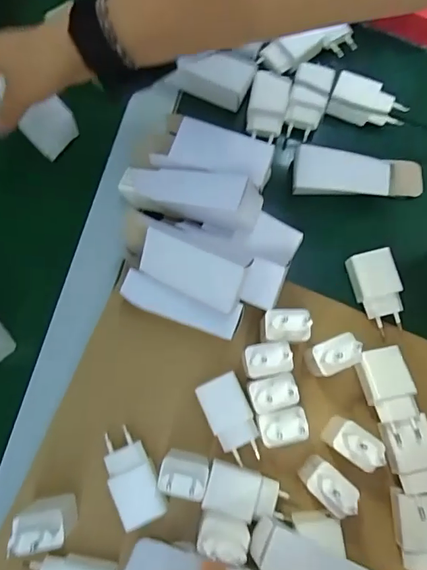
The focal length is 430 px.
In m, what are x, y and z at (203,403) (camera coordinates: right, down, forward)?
(-0.009, 0.106, 0.388)

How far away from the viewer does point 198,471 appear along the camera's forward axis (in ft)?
1.16

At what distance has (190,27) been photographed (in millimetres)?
305

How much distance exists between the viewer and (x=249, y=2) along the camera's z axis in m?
0.28

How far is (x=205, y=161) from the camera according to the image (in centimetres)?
39.1

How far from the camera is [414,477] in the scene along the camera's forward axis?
14.68 inches

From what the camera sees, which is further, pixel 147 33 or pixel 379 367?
pixel 379 367

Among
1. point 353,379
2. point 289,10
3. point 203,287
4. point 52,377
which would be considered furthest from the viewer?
point 52,377

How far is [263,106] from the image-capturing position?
446 mm

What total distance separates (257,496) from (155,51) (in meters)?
0.37

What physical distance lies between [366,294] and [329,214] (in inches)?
7.02

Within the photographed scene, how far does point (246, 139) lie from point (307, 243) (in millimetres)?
215

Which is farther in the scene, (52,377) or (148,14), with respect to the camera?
(52,377)

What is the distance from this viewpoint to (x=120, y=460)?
38.1 centimetres

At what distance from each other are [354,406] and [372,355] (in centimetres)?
5.7

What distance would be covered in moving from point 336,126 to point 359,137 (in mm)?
27

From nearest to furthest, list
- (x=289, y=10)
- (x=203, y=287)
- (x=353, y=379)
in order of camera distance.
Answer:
(x=289, y=10), (x=203, y=287), (x=353, y=379)

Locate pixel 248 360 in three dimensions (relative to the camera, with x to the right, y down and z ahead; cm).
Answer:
(3.0, 6.5, 37.3)

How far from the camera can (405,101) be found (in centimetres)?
45.4

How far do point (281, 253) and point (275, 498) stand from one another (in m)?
0.22

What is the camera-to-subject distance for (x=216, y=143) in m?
0.40

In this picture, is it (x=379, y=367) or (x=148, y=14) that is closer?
(x=148, y=14)

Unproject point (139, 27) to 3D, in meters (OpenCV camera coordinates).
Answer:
(-0.052, -0.182, 0.307)
